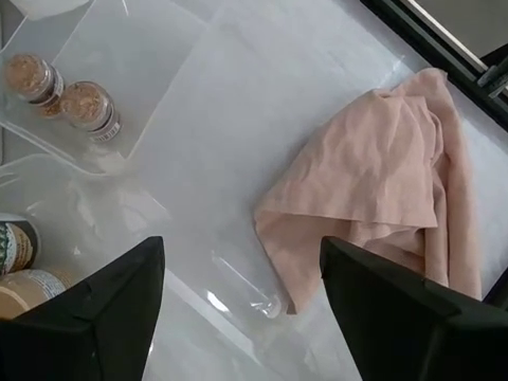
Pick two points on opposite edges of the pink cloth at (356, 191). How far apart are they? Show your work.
True size ~ 18.1 cm
Opposite edges: (259, 200), (469, 182)
Apparent size = sqrt((469 - 259)**2 + (200 - 182)**2) = 211 px
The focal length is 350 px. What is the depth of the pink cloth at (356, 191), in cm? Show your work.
Depth = focal length * true size / apparent size = 350 * 18.1 / 211 = 30.0 cm
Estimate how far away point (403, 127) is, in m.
0.281
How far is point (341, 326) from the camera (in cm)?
9.3
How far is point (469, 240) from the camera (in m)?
0.282
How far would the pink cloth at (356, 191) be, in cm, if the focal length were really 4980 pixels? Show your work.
Depth = focal length * true size / apparent size = 4980 * 18.1 / 211 = 427.2 cm
